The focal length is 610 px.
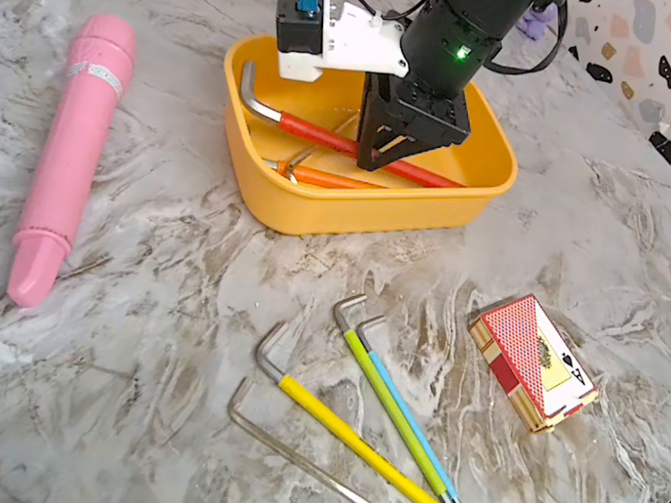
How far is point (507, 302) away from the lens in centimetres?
51.8

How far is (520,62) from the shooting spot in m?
0.753

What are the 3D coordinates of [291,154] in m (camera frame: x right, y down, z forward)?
(-0.033, -0.077, 0.517)

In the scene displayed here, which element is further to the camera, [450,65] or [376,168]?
[376,168]

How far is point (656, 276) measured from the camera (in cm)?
60.2

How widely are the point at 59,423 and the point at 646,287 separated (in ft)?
1.713

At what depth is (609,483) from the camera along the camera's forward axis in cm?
45.1

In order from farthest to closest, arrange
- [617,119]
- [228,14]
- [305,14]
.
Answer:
[617,119]
[228,14]
[305,14]

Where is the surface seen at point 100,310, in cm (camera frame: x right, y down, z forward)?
(-14.2, 3.3, 40.4)

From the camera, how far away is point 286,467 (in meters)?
0.387

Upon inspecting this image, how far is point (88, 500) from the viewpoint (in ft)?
1.136

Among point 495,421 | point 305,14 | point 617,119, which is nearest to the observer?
point 305,14

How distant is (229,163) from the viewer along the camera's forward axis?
503mm

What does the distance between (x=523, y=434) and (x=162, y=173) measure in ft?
1.073

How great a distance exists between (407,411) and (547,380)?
0.391ft

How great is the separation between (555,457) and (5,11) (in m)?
0.537

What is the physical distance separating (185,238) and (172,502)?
0.168m

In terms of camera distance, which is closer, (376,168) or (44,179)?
(44,179)

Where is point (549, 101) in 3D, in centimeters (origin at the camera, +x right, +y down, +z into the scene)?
(27.0, -17.6, 72.3)

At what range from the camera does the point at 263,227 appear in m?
0.479

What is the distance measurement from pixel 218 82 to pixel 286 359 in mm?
252

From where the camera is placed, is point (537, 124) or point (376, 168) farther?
point (537, 124)

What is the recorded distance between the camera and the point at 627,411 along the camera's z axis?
494 mm
